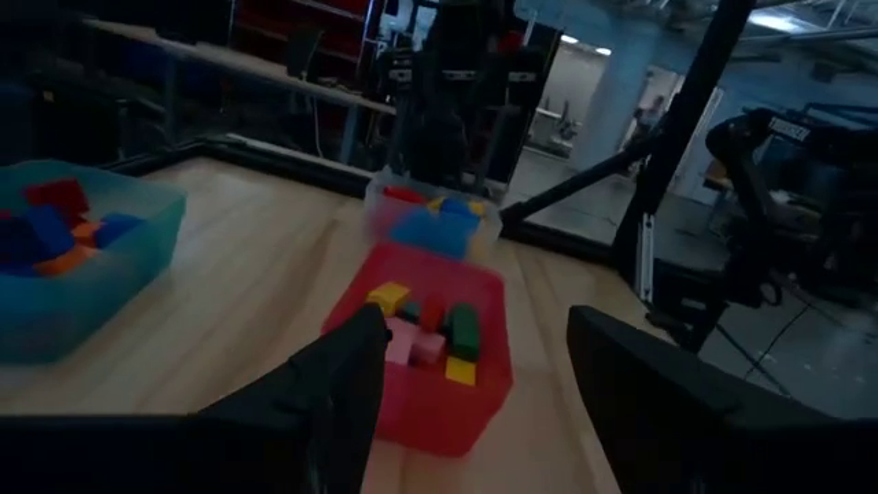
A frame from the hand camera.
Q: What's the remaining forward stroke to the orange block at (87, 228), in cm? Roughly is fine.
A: About 25 centimeters, forward only.
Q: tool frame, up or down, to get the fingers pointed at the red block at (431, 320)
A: To aim directly at the red block at (431, 320), the end effector must shift, in its own frame, down.
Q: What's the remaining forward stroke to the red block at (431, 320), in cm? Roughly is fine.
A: About 24 centimeters, forward only.
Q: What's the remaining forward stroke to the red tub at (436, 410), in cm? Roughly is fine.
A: About 13 centimeters, forward only.
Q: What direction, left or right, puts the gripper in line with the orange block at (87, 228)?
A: The orange block at (87, 228)? left.
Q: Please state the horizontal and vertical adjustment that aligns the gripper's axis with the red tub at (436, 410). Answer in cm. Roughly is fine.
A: Aligning the claw with the red tub at (436, 410) in the end effector's frame takes 1 centimeter left and 13 centimeters down.
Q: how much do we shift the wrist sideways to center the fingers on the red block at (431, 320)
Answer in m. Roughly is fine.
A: Something like 0.02 meters left.
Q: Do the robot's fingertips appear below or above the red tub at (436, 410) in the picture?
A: In the picture, the robot's fingertips are above the red tub at (436, 410).
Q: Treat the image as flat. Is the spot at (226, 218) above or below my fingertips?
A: The spot at (226, 218) appears above the fingertips in the image.
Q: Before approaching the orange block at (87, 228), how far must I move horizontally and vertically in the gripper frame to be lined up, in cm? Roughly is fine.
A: Move the gripper 30 centimeters left and 5 centimeters down.
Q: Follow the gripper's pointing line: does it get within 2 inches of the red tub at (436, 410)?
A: no
